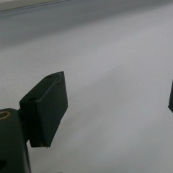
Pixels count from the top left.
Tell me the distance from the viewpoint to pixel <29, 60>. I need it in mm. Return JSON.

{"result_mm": 164}

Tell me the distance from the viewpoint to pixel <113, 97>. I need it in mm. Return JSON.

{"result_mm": 161}

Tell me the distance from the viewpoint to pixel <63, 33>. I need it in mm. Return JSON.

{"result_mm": 185}

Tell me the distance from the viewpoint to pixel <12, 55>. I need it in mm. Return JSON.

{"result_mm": 163}

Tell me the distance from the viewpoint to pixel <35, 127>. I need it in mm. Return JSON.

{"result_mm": 77}

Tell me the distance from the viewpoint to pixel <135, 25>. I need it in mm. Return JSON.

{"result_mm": 212}

